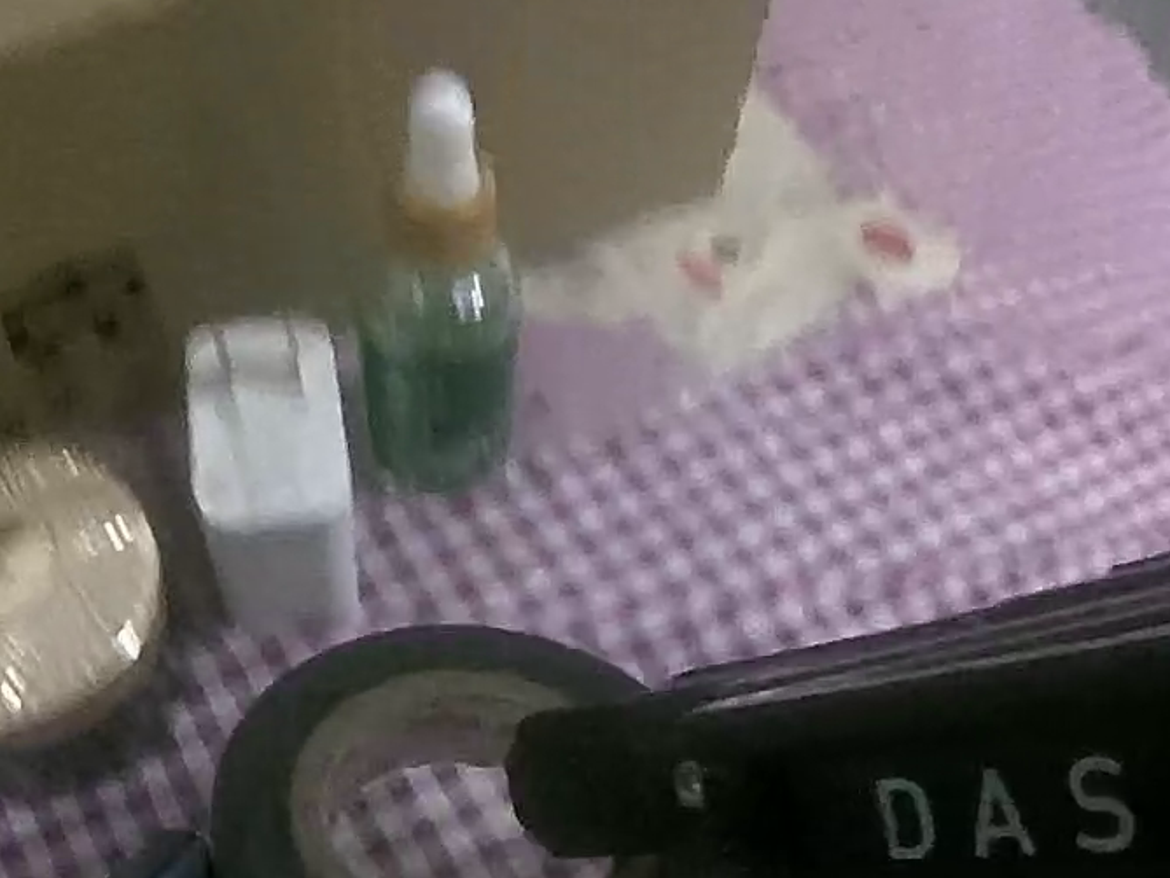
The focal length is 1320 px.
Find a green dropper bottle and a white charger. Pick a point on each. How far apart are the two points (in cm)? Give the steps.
Green dropper bottle: pixel (443, 315), depth ≈ 24.4 cm
White charger: pixel (268, 490), depth ≈ 23.4 cm
Offset across the image ≈ 4.6 cm
Depth offset = 24.4 - 23.4 = 1.0 cm
Straight-line distance = sqrt(offset across the image^2 + depth offset^2) = sqrt(4.6^2 + 1.0^2) = 4.7 cm
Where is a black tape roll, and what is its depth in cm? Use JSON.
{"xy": [469, 857], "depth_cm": 25.0}
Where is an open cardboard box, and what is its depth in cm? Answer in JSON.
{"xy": [119, 53], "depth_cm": 21.1}
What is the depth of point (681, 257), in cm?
33.2
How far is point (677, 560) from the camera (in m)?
0.286
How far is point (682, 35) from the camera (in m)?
0.282
